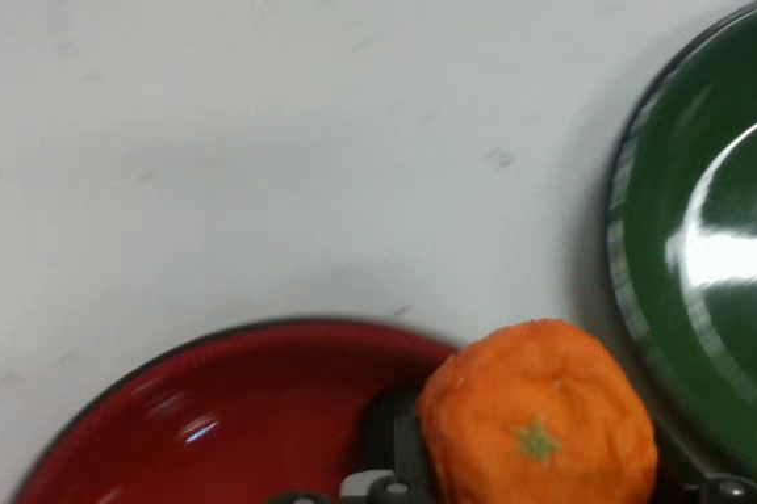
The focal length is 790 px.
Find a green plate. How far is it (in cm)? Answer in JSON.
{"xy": [711, 213], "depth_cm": 31.1}
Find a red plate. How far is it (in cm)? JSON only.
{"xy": [238, 419], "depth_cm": 30.6}
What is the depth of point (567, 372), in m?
0.16
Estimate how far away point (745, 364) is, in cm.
29.5
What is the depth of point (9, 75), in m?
0.37
